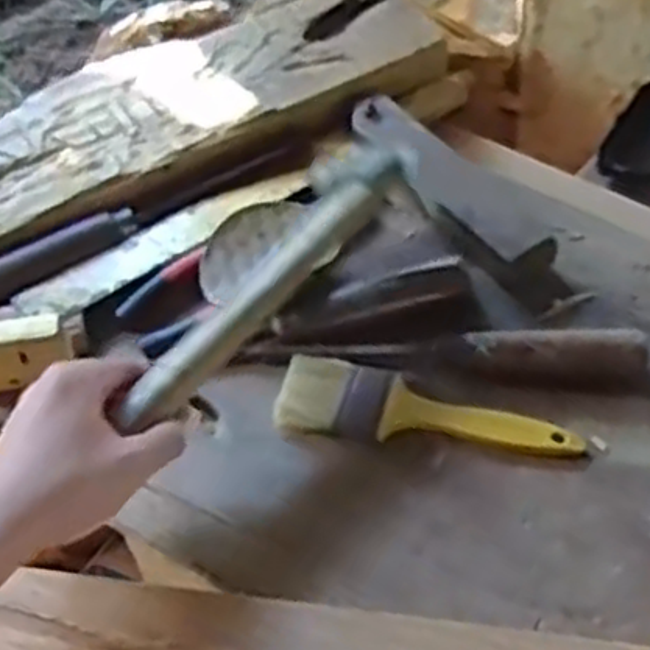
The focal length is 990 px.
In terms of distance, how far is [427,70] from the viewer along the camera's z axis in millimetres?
755

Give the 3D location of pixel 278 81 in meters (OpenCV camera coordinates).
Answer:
(-0.034, -0.177, 0.738)

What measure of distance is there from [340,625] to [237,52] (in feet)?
1.441

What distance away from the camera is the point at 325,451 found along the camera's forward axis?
584 mm

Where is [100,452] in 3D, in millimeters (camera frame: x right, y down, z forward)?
(-109, 63, 488)

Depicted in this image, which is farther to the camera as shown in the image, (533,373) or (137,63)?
(137,63)

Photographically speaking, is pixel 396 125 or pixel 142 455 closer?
pixel 142 455

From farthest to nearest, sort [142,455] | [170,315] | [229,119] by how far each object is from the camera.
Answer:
1. [229,119]
2. [170,315]
3. [142,455]

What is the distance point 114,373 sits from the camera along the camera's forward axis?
52.3cm

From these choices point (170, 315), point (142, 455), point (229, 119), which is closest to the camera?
point (142, 455)

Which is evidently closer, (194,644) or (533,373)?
(194,644)

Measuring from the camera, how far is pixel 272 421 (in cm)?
60.2

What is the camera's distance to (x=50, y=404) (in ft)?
1.640

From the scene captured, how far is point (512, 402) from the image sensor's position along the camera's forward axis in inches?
22.88

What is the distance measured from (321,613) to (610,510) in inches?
6.59

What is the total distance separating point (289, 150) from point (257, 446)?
23.3 centimetres

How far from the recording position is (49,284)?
66.6 centimetres

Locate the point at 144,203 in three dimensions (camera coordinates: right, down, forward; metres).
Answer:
(-0.124, -0.083, 0.692)

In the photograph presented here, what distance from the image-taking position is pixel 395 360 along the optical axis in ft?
1.981

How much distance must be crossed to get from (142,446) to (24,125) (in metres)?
0.331

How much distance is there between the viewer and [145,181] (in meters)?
0.694

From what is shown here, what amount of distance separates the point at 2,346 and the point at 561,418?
0.340 metres

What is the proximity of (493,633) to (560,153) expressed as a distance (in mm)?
615
